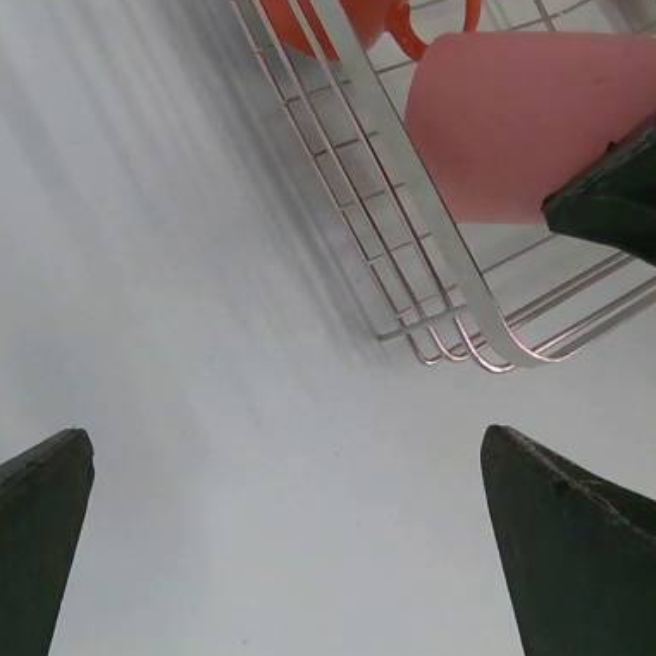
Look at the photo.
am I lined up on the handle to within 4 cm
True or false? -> False.
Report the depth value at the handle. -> 33.5 cm.
